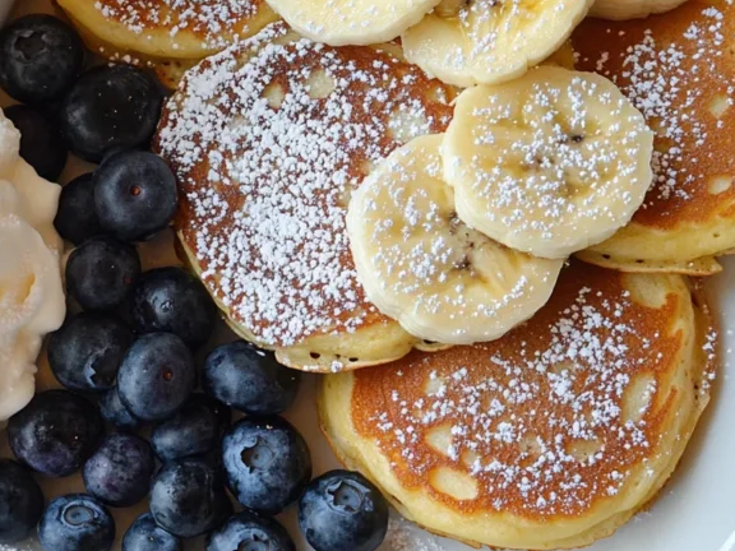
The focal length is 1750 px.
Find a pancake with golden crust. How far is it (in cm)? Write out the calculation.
Location: (535, 417)
Edges: (363, 472), (715, 350)
Span in the image = √((715 − 363)² + (472 − 350)²) = 373 px
Real span ≈ 5.8 cm
Distance = focal length × real span ÷ span in the image = 1750 × 5.8 ÷ 373 = 27.2 cm
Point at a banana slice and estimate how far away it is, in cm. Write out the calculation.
Location: (437, 255)
Edges: (361, 184), (516, 325)
Span in the image = √((516 − 361)² + (325 − 184)²) = 210 px
Real span ≈ 3.2 cm
Distance = focal length × real span ÷ span in the image = 1750 × 3.2 ÷ 210 = 26.7 cm
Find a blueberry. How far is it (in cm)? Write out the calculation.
Location: (110, 111)
Edges: (64, 139), (158, 83)
Span in the image = √((158 − 64)² + (139 − 83)²) = 109 px
Real span ≈ 1.7 cm
Distance = focal length × real span ÷ span in the image = 1750 × 1.7 ÷ 109 = 27.3 cm
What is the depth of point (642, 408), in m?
0.273
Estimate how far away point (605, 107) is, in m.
0.267
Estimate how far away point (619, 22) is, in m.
0.280
